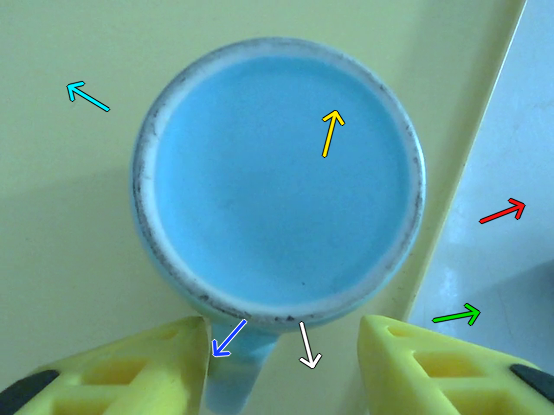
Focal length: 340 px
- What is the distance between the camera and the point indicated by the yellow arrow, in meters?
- Roughly 0.070 metres from the viewpoint.
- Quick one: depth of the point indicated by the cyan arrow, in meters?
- The depth is 0.165 metres.
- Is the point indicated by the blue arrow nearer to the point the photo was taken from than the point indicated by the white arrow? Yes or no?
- Yes
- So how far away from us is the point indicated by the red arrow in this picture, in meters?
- It's 0.185 metres away.
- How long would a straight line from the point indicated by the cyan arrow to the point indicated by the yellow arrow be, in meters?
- The distance is about 0.153 metres.
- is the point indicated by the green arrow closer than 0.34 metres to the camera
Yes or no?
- Yes
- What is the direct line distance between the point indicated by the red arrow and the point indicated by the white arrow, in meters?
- Looks like 0.143 metres.
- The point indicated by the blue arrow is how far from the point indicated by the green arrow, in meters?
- It comes to 0.151 metres.
